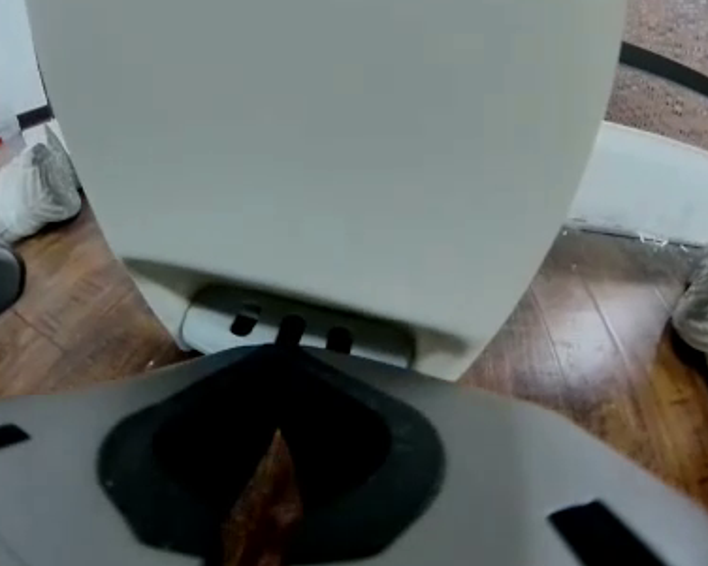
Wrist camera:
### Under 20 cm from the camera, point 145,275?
yep

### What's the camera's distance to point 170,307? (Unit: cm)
13.0

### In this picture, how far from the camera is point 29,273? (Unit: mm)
173

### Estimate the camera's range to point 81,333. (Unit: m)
0.153

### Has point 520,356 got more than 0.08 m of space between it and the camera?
yep

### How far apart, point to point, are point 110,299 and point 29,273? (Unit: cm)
12.6

